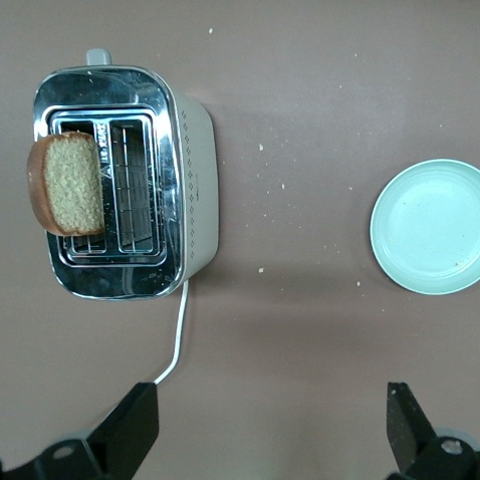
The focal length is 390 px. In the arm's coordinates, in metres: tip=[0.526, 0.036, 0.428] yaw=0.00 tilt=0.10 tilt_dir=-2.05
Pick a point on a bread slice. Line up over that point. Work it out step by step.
Bread slice: pixel (64, 176)
Spot straight below the gripper: (305, 232)
Gap right in the picture ≈ -0.229 m
Gap up in the picture ≈ 0.092 m
Picture right, in the arm's axes = (cos(yaw), sin(yaw)) = (cos(0.00), sin(0.00)) = (1.000, 0.000)
Picture up, in the arm's axes = (-sin(yaw), cos(yaw)) = (0.000, 1.000)
Move = gap right × picture right + gap up × picture up = -0.229 × (1.000, 0.000) + 0.092 × (0.000, 1.000) = (-0.229, 0.092) m
New position = tip + move = (0.526, 0.036) + (-0.229, 0.092) = (0.297, 0.128) m
Distance to move = √((-0.229)² + 0.092²) = 0.247 m
Already lined up (within 0.02 m)? 0.247 ≥ 0.02, so no
